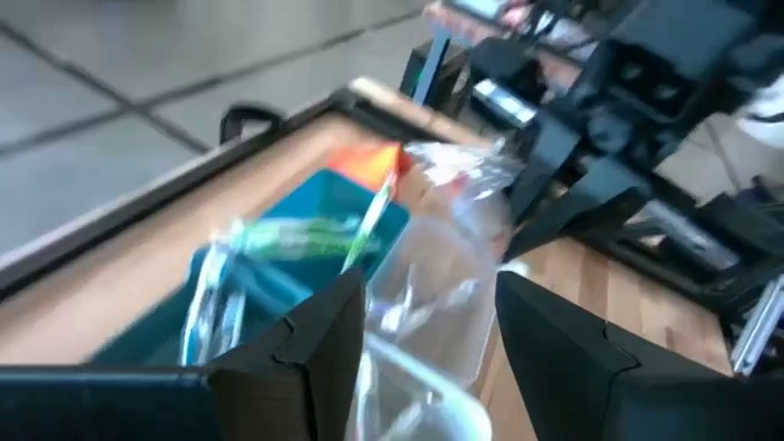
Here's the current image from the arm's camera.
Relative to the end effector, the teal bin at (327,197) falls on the left.
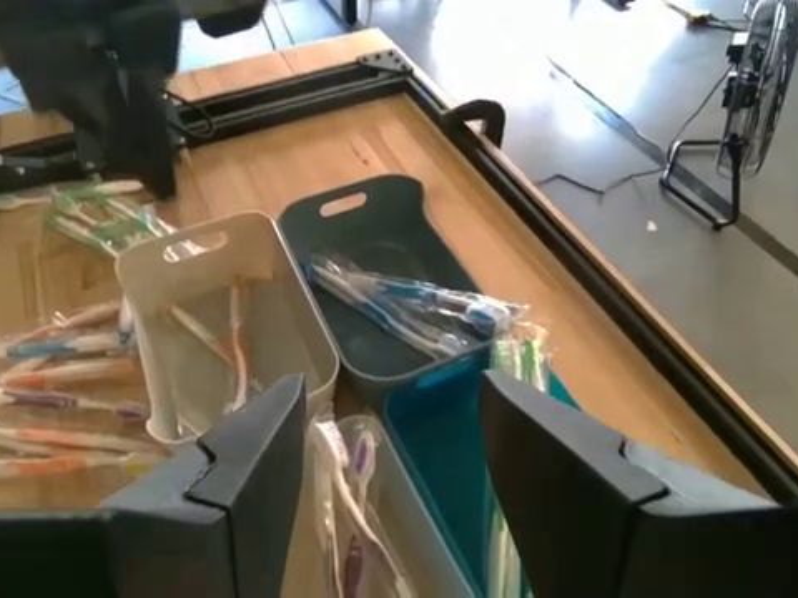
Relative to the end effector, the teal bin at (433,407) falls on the right.
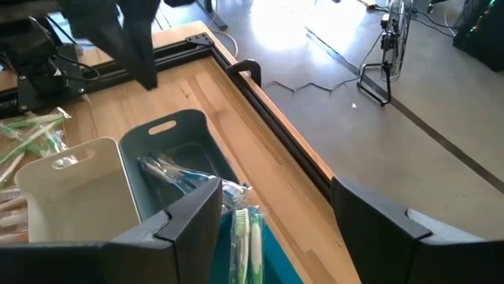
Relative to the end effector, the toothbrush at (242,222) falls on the left.
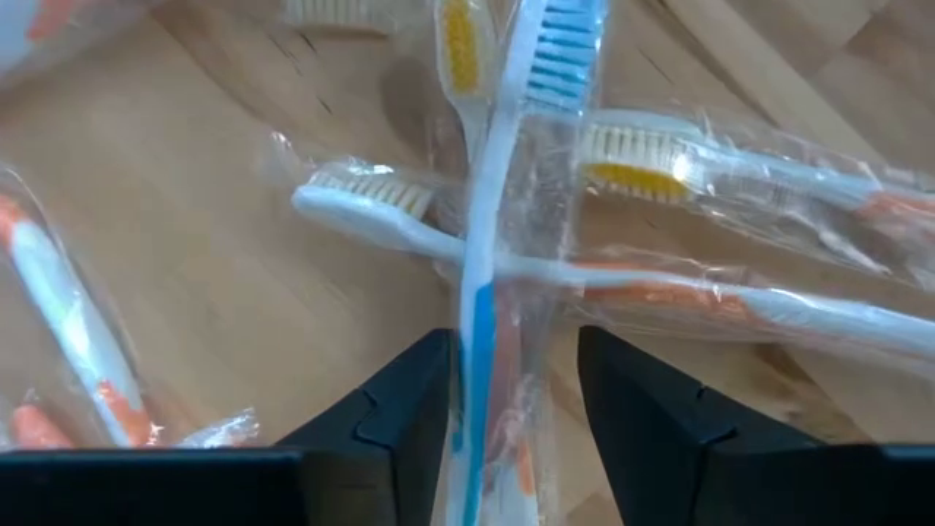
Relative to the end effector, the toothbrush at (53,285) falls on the left.
